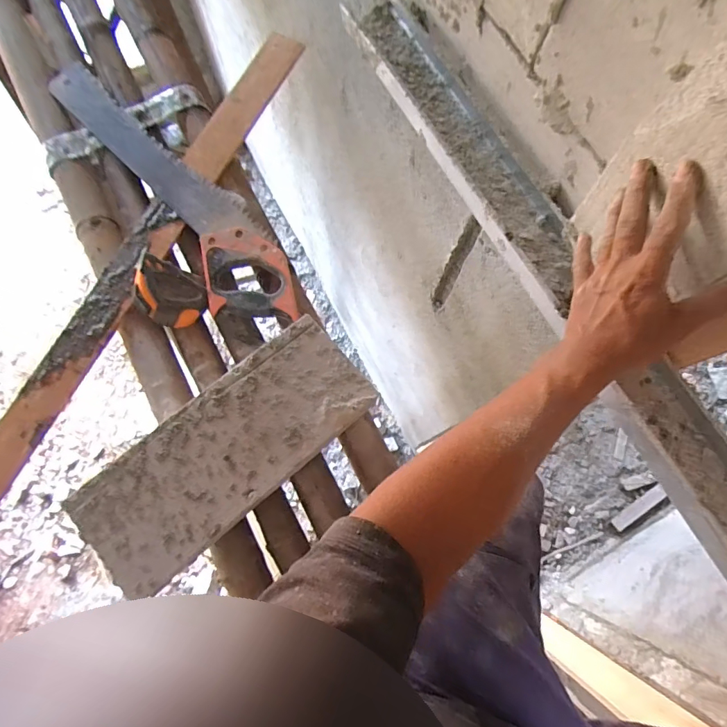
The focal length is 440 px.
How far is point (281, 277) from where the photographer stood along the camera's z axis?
1.935 ft

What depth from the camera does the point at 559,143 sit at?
0.481 metres

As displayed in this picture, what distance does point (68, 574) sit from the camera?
2.120 m

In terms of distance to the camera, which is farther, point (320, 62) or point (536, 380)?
point (320, 62)

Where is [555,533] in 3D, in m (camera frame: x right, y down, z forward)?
(0.954, 0.843, 2.196)

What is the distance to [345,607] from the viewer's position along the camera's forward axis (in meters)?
0.226

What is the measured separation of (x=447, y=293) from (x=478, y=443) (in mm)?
688

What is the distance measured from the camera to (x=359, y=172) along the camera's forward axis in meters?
1.064

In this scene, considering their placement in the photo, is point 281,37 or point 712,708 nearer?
point 281,37

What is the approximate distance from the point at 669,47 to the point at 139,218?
0.625m

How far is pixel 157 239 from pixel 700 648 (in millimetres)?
1729

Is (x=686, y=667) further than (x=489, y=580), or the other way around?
(x=686, y=667)

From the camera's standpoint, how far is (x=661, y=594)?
62.85 inches

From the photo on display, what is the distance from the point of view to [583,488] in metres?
2.269

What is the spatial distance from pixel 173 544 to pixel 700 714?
4.553 ft

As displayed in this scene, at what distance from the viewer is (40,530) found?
84.59 inches

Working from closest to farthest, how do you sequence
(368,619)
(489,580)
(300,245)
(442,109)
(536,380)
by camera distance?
1. (368,619)
2. (536,380)
3. (489,580)
4. (442,109)
5. (300,245)

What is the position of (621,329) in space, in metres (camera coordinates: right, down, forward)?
(0.189, -0.025, 0.323)

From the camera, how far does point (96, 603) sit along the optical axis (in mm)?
2179

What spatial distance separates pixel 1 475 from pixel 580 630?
6.225ft

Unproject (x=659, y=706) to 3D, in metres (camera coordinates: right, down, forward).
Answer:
(0.765, 0.886, 1.141)

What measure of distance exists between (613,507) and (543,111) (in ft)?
7.364

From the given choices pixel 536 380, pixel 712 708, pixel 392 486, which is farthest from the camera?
pixel 712 708
